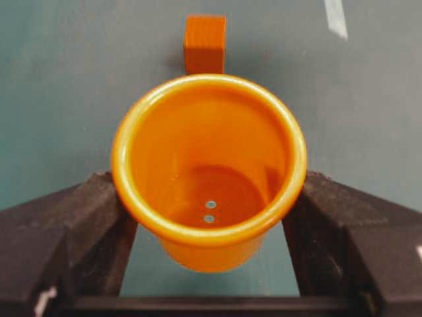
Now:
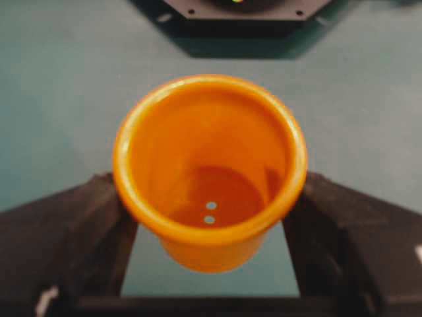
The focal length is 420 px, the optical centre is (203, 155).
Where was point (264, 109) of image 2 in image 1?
moved
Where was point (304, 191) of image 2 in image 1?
on the gripper
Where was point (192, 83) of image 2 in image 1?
moved
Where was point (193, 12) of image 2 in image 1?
out of view
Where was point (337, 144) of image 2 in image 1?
out of view
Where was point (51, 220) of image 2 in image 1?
on the gripper
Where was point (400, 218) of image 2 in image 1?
on the gripper
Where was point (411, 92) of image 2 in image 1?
out of view
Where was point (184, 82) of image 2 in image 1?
moved
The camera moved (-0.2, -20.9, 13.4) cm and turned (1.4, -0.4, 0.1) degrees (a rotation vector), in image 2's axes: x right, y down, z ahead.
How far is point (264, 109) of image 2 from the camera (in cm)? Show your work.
Same point in image 1: it moved, so can't triangulate
Estimated depth ≈ 12.9 cm
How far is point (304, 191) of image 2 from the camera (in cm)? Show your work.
Same point in image 1: it moves with the camera, so can't triangulate
Estimated depth ≈ 11.4 cm
